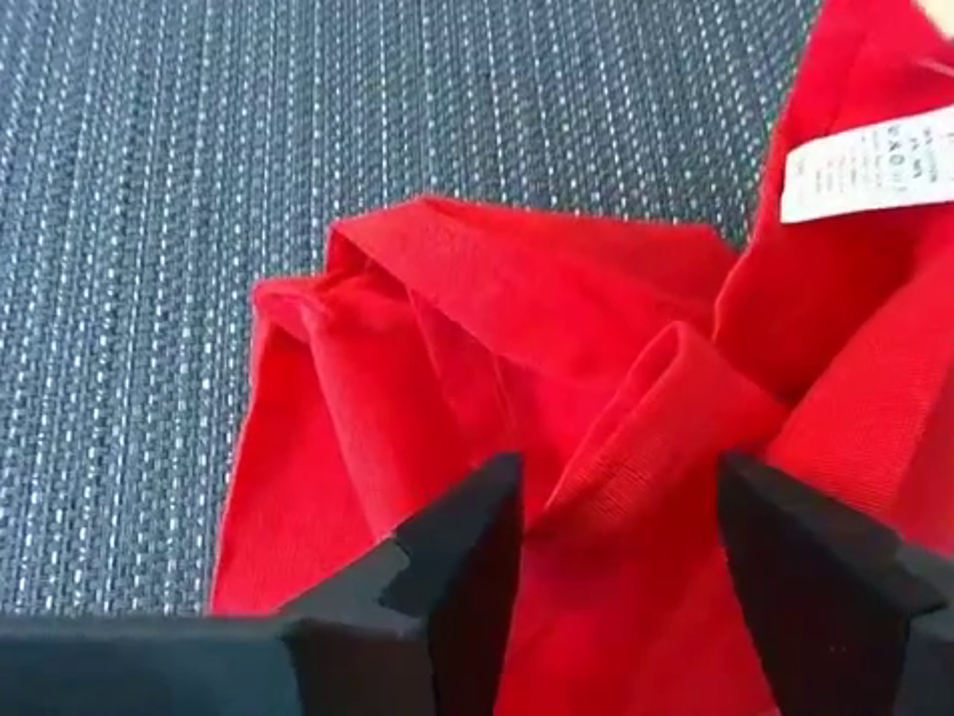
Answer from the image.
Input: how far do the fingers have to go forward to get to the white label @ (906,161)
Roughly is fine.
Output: 4 cm
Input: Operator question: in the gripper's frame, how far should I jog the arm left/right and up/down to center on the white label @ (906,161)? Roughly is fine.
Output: right by 6 cm, up by 5 cm
